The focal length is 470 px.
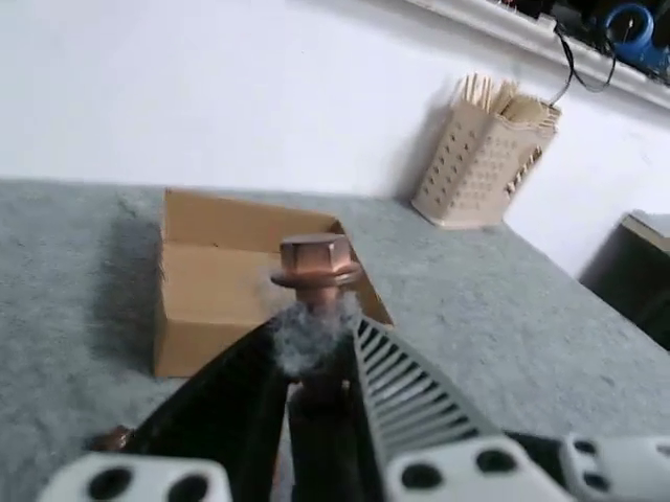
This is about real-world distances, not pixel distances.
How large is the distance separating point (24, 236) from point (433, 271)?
390 mm

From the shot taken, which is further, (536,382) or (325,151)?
(325,151)

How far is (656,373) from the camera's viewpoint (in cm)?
51.5

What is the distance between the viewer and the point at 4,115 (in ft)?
1.233

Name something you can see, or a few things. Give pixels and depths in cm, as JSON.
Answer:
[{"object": "bolt", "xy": [317, 261], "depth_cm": 10.8}]

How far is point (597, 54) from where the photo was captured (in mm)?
600

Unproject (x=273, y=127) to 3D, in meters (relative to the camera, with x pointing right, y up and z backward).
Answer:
(-0.065, 0.129, -0.491)

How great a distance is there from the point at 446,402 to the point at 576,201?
842mm

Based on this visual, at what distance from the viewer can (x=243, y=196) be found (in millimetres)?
521

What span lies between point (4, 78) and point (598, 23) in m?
0.706

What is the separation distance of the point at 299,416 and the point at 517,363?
0.378 meters

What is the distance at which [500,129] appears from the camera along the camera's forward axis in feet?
1.893

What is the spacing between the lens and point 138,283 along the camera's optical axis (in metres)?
0.353

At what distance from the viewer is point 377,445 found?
0.080 metres

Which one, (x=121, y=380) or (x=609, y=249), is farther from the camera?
(x=609, y=249)

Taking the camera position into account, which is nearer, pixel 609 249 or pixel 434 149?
pixel 434 149

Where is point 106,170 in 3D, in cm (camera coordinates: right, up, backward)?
(-21.3, 7.4, -44.0)

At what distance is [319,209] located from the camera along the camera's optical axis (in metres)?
0.560
